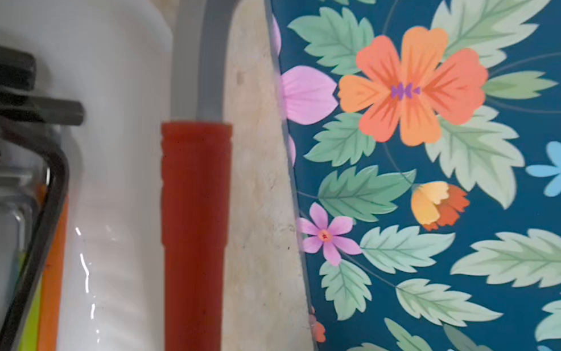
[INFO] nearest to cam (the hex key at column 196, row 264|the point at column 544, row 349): hex key at column 196, row 264
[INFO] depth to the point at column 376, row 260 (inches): 14
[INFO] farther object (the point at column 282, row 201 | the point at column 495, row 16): point at column 282, row 201
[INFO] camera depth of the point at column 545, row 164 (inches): 10
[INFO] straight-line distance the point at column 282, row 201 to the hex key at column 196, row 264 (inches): 9
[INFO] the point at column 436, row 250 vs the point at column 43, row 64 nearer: point at column 43, row 64
